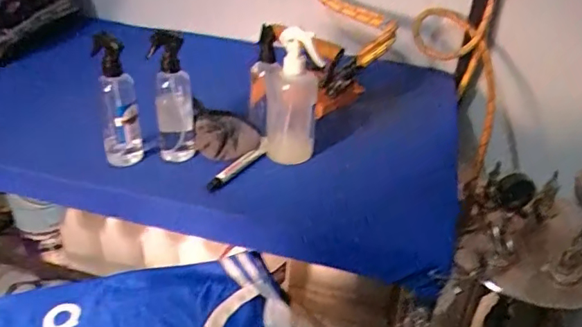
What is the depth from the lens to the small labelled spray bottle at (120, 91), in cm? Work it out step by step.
Edges: (106, 32), (125, 166)
True span across the view ≈ 19.6 cm
Apparent span = √((125 - 106)² + (166 - 32)²) = 135 px
Focal length ≈ 510 px
Distance = focal length × true span / apparent span = 510 × 19.6 / 135 = 74.0 cm
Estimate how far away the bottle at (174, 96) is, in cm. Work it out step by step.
Edges: (163, 30), (181, 162)
True span across the view ≈ 20.0 cm
Apparent span = √((181 - 163)² + (162 - 30)²) = 133 px
Distance = focal length × true span / apparent span = 510 × 20.0 / 133 = 76.7 cm
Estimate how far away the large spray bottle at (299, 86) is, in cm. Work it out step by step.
Edges: (300, 28), (282, 164)
True span across the view ≈ 20.8 cm
Apparent span = √((300 - 282)² + (164 - 28)²) = 137 px
Distance = focal length × true span / apparent span = 510 × 20.8 / 137 = 77.4 cm
